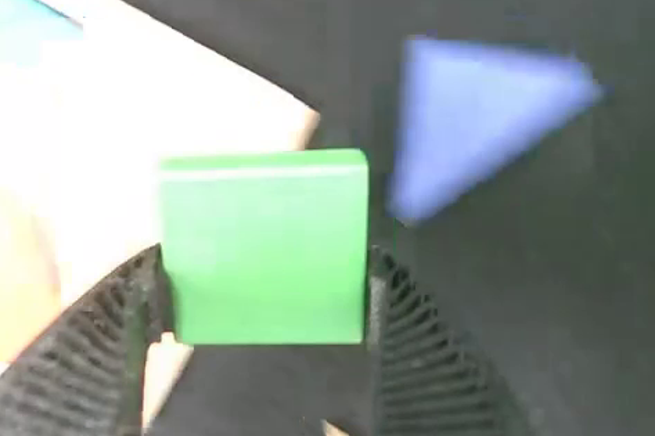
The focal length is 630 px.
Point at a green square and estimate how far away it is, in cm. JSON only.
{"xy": [263, 238], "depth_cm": 12.1}
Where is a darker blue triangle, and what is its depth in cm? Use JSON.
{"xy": [482, 112], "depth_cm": 17.3}
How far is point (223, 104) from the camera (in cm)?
18.1
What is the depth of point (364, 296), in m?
0.125
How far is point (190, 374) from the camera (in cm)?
19.5
